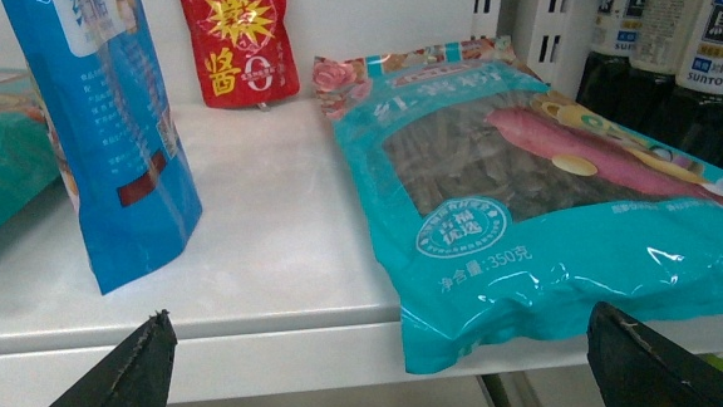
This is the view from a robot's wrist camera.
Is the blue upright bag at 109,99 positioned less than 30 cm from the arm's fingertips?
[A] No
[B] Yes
[B] Yes
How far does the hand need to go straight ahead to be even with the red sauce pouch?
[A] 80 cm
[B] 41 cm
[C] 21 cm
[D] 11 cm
[B] 41 cm
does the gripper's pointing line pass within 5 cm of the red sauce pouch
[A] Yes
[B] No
[B] No
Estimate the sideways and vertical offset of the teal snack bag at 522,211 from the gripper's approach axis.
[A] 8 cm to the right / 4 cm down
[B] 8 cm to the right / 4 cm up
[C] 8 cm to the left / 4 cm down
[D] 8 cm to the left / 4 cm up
[A] 8 cm to the right / 4 cm down
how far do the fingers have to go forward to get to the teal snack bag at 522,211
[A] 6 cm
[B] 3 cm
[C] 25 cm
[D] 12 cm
[D] 12 cm
